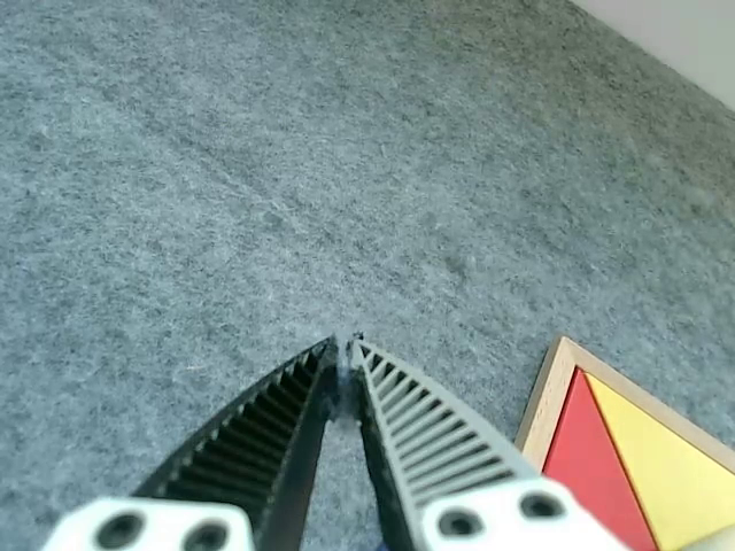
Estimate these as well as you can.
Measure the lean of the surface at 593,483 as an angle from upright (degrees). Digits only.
89
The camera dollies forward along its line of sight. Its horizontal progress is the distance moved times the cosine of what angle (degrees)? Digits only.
56
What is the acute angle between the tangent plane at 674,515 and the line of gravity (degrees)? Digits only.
89
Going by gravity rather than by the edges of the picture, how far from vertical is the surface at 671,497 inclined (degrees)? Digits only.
89
